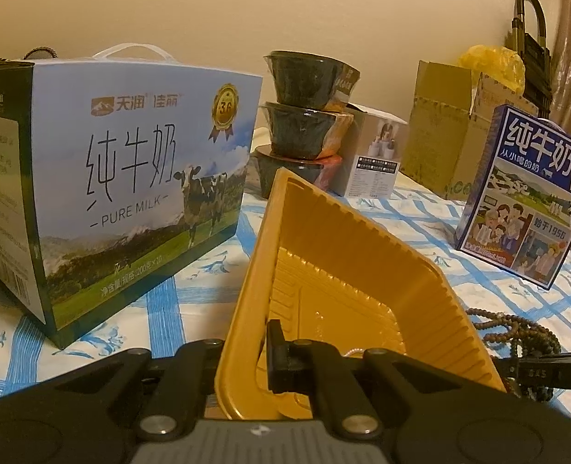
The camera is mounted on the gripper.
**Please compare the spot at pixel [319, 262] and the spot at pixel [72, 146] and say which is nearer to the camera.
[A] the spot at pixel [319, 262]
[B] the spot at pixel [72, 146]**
[B]

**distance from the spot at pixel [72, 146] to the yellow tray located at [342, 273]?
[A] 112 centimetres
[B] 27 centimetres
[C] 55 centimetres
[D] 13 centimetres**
[B]

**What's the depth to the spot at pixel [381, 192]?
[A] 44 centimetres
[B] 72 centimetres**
[B]

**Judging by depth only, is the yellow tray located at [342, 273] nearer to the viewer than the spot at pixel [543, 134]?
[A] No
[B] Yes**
[B]

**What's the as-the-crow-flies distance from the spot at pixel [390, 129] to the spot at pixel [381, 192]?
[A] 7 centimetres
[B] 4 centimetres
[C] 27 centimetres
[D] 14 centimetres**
[D]

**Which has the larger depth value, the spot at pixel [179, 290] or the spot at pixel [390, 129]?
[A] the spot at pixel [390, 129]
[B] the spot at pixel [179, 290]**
[A]

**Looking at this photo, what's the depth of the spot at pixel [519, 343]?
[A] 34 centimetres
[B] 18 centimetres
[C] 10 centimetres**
[A]

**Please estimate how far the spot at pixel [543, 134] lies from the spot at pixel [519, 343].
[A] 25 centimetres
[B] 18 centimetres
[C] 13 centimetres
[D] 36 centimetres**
[D]

